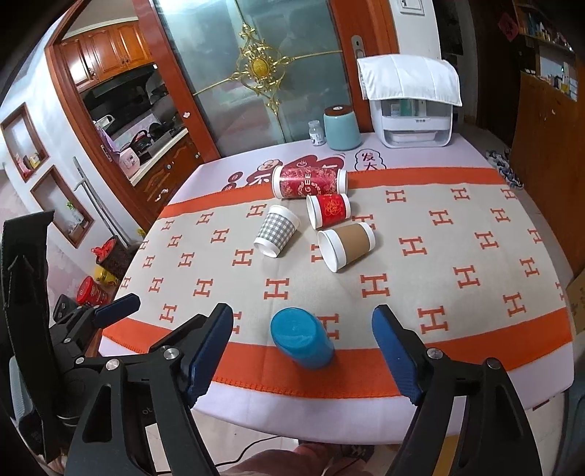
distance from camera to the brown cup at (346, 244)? 14 inches
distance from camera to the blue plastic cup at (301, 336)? 9 inches
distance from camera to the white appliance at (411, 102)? 20 inches
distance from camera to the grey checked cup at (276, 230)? 17 inches
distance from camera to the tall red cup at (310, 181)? 19 inches
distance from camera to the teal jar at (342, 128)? 24 inches
